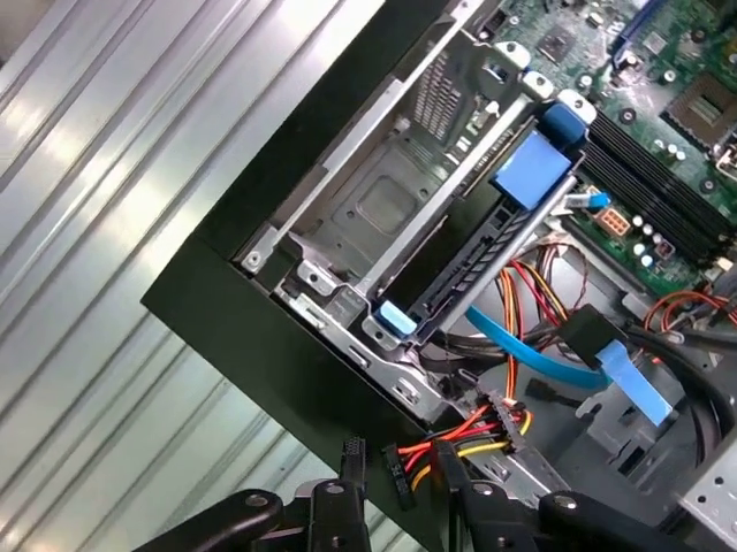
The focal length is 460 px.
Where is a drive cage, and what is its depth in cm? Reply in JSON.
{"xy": [380, 207], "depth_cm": 34.4}
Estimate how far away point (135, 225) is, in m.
0.35
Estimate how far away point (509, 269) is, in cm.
32.9
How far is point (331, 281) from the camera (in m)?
0.19
